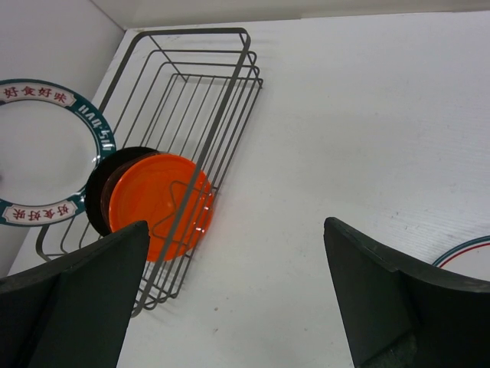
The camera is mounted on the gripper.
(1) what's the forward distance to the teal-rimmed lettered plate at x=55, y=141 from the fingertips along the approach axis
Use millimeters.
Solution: 236 mm.
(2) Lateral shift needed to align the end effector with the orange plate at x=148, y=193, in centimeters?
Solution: 12.4 cm to the left.
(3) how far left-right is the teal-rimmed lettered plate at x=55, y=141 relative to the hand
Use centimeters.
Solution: 25.9 cm to the left.
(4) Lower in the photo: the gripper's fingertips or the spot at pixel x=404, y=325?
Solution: The spot at pixel x=404, y=325.
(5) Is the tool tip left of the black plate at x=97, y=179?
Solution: No.
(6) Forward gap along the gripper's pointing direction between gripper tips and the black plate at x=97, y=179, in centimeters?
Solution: 19.3 cm.
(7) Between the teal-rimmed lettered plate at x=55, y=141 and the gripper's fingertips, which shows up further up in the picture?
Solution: The teal-rimmed lettered plate at x=55, y=141.
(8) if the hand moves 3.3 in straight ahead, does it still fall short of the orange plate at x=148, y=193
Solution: Yes.
